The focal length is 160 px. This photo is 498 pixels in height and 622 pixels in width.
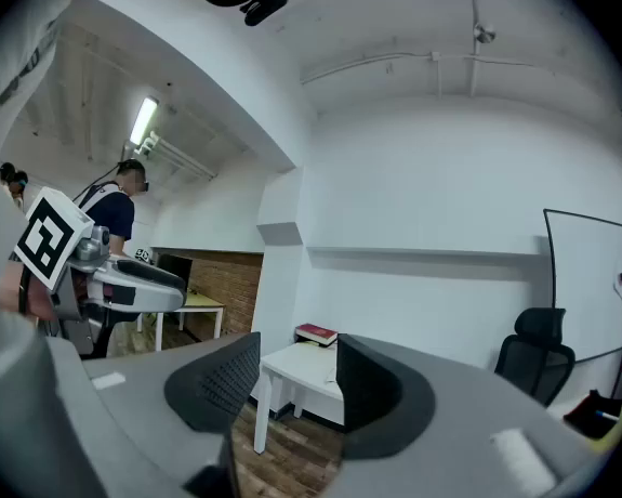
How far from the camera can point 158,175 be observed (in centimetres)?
282.6

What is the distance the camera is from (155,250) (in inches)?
141.53

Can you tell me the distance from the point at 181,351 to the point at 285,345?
1201mm

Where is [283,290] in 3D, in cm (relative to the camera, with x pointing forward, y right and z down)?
(119.2, -20.2, 31.4)

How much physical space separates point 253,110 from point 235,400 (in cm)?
126.2

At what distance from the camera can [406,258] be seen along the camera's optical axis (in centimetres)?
103.2

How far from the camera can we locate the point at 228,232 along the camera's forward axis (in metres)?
1.795

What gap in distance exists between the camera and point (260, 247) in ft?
4.900

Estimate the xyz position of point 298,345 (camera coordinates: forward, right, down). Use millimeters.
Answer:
(953, -77, 625)

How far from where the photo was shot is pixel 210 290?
6.265ft

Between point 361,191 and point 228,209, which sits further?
point 228,209

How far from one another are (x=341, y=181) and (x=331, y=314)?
102.3 cm

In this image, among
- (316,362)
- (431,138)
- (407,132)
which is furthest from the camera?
(407,132)

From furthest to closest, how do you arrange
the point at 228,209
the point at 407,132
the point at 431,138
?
the point at 228,209 > the point at 407,132 > the point at 431,138

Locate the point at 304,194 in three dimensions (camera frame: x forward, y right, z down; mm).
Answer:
(1231, -47, -422)

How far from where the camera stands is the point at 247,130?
922mm

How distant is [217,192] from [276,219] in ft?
5.374

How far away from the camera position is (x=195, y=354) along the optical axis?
0.062 metres

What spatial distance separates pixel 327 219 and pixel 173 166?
359.3 cm

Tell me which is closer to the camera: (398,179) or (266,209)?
(398,179)

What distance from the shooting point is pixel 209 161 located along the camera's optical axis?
2.459m

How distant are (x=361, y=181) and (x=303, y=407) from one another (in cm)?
183.0

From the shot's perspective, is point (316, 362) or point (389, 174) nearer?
point (316, 362)
